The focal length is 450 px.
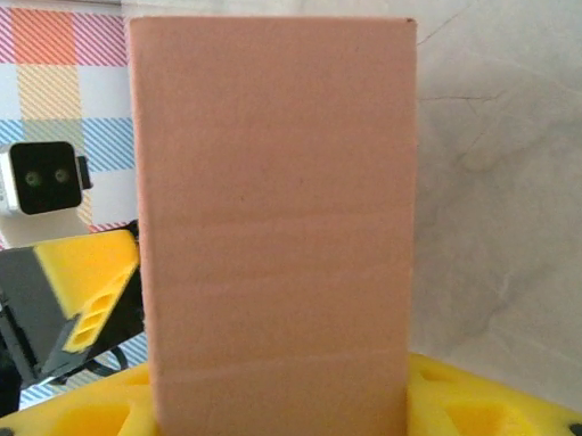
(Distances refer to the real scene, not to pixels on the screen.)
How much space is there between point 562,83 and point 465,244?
4.6 centimetres

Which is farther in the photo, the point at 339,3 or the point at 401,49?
the point at 339,3

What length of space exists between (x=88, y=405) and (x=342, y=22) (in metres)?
0.071

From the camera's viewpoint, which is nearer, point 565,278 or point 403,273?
point 403,273

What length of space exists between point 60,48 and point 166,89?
77.3 cm

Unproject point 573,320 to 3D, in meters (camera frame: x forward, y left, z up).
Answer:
(0.098, -0.061, -0.022)

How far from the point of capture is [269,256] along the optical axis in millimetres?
67

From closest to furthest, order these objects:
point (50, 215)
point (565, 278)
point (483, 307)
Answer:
point (565, 278) → point (483, 307) → point (50, 215)

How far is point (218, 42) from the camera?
0.061m

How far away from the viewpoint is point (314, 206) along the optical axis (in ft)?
0.219

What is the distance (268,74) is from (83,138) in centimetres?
73.9

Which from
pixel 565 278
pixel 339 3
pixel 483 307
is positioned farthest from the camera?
pixel 339 3

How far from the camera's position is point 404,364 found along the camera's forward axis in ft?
0.241

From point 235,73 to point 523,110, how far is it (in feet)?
0.240

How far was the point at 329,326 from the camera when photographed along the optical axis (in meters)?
0.070

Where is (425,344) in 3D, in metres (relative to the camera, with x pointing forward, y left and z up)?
(0.141, -0.042, -0.039)

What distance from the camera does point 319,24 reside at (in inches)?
2.47

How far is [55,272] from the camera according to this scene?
18.6 centimetres

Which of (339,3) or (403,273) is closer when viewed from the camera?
(403,273)

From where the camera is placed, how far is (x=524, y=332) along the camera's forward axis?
10.9cm

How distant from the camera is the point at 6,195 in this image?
0.810 ft

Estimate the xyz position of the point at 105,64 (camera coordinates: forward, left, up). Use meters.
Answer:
(0.728, 0.309, 0.256)

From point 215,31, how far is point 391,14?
95mm
